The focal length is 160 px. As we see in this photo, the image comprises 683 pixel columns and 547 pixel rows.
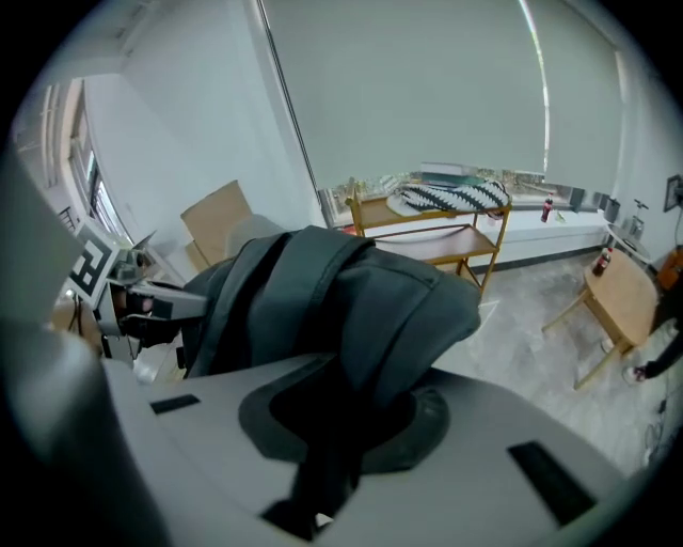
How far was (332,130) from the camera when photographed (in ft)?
2.407

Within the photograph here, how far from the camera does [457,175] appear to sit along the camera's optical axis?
1.480 ft

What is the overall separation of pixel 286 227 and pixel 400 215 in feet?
2.193

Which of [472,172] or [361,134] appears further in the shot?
[361,134]

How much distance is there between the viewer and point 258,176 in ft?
2.441

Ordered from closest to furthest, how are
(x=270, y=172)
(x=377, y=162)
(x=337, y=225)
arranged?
1. (x=270, y=172)
2. (x=377, y=162)
3. (x=337, y=225)

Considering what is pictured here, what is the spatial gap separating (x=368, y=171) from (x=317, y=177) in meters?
0.321

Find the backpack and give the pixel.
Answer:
(352,300)

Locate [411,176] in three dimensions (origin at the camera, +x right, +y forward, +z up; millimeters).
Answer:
(425, 909, 627)

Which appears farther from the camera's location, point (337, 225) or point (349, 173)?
point (337, 225)

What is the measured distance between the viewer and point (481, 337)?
2.421 ft

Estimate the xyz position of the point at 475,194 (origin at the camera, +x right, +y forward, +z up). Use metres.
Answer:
(0.454, 0.440, 0.275)

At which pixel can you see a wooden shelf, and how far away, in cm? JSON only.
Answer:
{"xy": [437, 231], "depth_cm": 85.7}

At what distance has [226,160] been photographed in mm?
681

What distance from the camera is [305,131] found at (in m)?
0.742

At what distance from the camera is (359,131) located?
728 millimetres

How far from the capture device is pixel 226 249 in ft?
2.647

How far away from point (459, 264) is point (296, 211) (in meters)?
1.132

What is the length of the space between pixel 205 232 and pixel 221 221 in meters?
0.203
